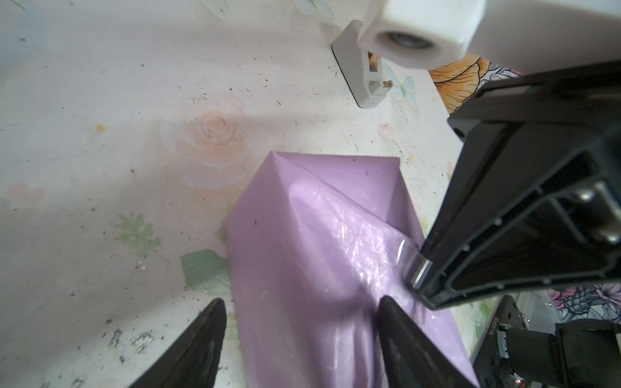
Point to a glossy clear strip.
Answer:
(353,231)

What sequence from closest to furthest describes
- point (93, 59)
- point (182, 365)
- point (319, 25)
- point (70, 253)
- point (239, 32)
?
point (182, 365), point (70, 253), point (93, 59), point (239, 32), point (319, 25)

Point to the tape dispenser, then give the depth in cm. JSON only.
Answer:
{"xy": [359, 76], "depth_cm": 34.1}

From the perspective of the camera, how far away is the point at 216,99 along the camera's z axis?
0.231 metres

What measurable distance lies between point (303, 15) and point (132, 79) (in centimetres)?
28.0

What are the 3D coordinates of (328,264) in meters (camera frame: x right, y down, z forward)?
(0.011, 0.030, 0.089)

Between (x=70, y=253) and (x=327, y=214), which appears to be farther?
(x=70, y=253)

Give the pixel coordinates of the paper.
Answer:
(269,207)

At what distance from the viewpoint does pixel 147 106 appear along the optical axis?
19.4 centimetres

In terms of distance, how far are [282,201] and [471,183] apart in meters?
0.081

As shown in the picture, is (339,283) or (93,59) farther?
(93,59)

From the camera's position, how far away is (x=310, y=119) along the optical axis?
293mm

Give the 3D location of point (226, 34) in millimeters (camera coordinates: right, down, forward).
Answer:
(-91, -172, 263)

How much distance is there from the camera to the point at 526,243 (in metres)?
0.101

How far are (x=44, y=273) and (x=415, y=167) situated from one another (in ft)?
1.486

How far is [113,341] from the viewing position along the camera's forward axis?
14.2cm

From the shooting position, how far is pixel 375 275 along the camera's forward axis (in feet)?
0.317

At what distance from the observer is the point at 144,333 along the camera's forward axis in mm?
150

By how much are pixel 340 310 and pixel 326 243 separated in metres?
0.024

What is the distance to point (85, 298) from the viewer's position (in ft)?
0.463
